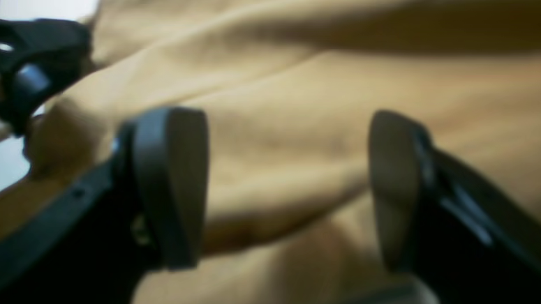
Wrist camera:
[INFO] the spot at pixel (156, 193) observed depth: 8 centimeters
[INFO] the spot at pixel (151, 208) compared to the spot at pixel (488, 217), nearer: the spot at pixel (488, 217)
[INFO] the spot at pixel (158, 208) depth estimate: 9 centimeters
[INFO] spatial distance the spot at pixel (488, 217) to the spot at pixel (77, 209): 8 centimeters
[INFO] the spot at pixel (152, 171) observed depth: 8 centimeters
